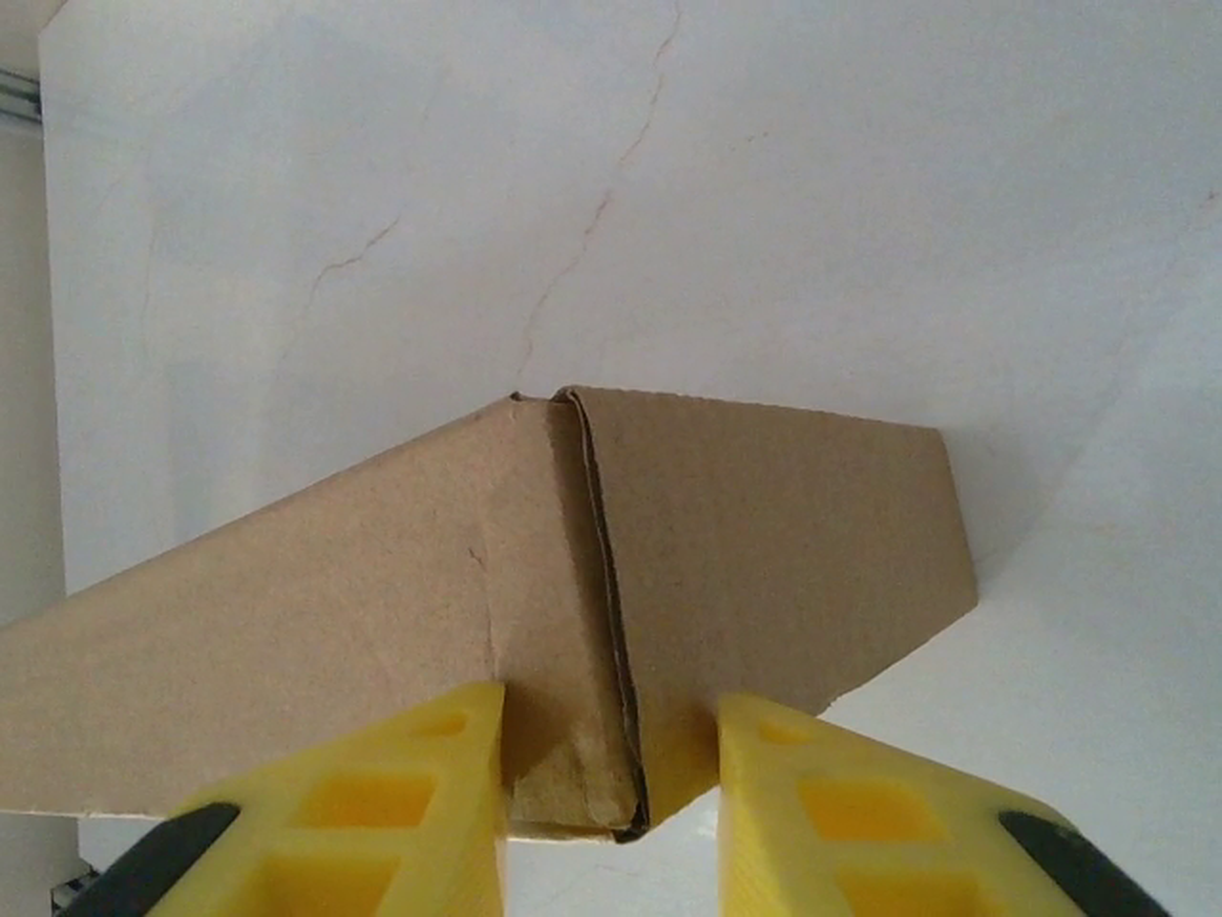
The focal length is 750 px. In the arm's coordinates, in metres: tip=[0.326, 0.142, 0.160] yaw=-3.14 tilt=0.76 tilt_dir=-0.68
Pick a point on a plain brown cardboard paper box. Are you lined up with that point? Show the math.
Plain brown cardboard paper box: pixel (625, 554)
Spot straight below the gripper: (618, 726)
Offset right in the picture ≈ 0.003 m
Offset up in the picture ≈ 0.022 m
Picture right, in the arm's axes = (cos(yaw), sin(yaw)) = (cos(-3.14), sin(-3.14)) = (-1.000, -0.002)
Picture up, in the arm's axes = (-sin(yaw), cos(yaw)) = (0.002, -1.000)
Move = offset right × picture right + offset up × picture up = 0.003 × (-1.000, -0.002) + 0.022 × (0.002, -1.000) = (-0.003, -0.022) m
Target = tip + move = (0.326, 0.142) + (-0.003, -0.022) = (0.323, 0.120) m
Distance to move = √((-0.003)² + (-0.022)²) = 0.022 m
Lined up (within 0.02 m)? 0.022 ≥ 0.02, so no
